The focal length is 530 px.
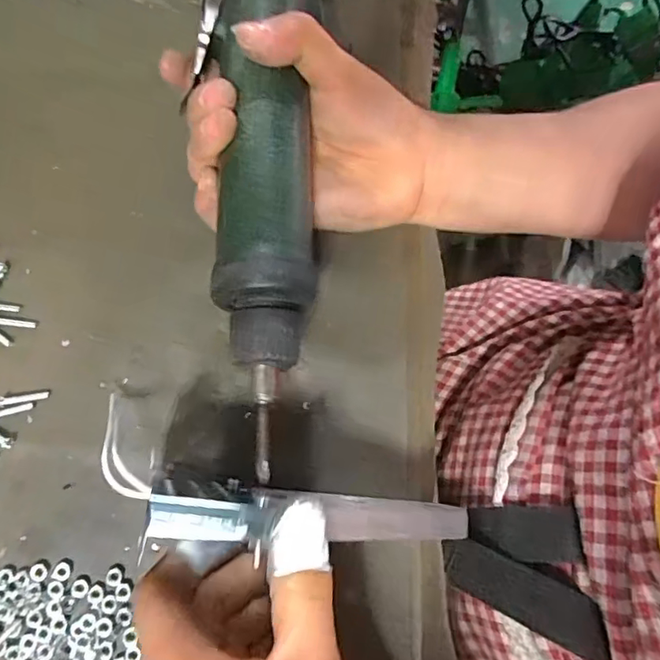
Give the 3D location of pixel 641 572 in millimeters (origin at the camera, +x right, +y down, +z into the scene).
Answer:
(110, 86, 207)

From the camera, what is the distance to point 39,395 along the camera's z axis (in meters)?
0.246

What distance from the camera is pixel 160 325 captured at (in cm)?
26.4

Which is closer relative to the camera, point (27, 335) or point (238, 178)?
point (238, 178)

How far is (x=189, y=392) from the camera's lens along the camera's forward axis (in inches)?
10.07

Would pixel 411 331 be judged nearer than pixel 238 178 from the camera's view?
No

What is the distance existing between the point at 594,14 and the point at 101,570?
3.501 feet

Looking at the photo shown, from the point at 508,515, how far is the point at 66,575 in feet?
0.699

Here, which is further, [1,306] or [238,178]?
[1,306]

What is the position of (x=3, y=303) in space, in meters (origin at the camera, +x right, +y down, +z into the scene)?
(-0.167, -0.014, 0.255)

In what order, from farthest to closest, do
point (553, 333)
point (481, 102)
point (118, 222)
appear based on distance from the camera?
point (481, 102), point (553, 333), point (118, 222)

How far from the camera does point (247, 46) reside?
0.210 metres

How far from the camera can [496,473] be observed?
30.3cm

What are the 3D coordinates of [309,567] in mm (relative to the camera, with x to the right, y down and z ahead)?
(-7, 75, 172)

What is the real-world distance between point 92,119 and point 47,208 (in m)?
0.062

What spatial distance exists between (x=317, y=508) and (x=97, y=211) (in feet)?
0.653

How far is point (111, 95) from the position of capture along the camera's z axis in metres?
0.302

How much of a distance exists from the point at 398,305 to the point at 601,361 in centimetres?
11.6

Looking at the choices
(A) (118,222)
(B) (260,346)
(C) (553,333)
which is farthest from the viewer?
(C) (553,333)

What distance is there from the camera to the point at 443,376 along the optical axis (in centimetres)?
40.2

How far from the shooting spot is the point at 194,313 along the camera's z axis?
26.7 centimetres

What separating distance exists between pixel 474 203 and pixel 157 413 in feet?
0.606

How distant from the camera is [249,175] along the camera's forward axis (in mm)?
207
